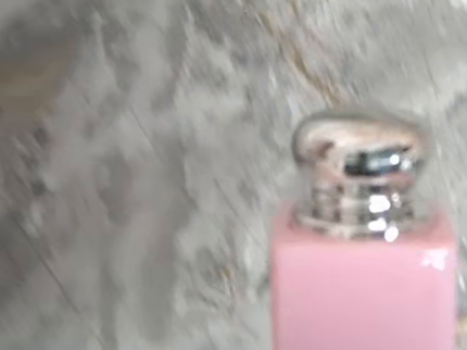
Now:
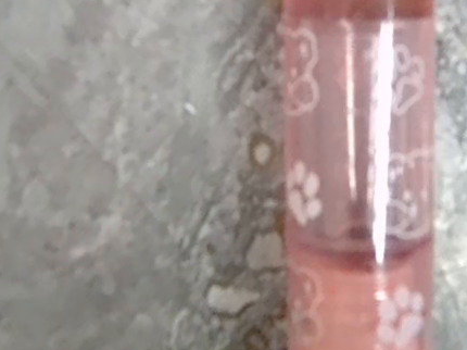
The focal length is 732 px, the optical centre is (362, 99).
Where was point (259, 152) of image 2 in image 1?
out of view
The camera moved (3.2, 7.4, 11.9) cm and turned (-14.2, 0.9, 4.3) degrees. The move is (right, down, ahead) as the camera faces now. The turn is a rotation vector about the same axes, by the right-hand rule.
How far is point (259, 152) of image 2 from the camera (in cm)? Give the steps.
In image 1: out of view, so can't triangulate
Estimated depth ~ 8.8 cm
